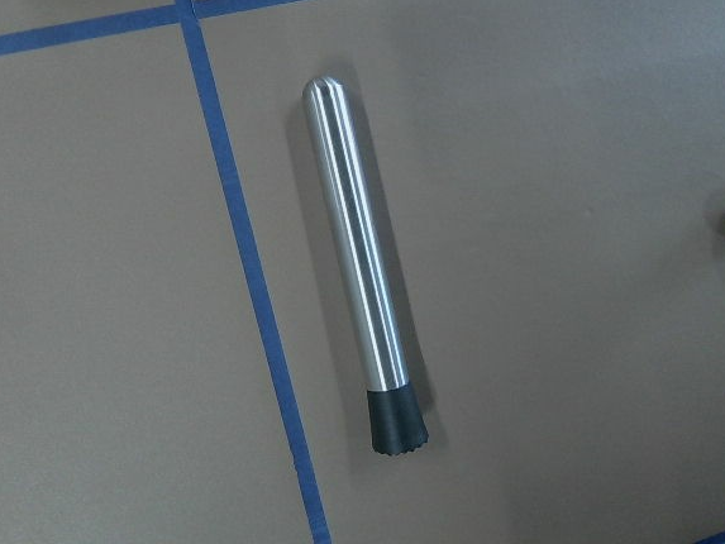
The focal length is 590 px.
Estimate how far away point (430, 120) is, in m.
0.341
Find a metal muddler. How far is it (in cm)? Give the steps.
Location: (396, 420)
Edges: (327, 77), (402, 452)
Size in the image = sqrt((402 - 327)^2 + (452 - 77)^2) = 382 px
True size ≈ 20.6 cm
Distance from the camera = focal length * true size / size in the image = 590 * 20.6 / 382 = 31.8 cm
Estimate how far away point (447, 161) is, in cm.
34.4
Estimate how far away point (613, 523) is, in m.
0.375
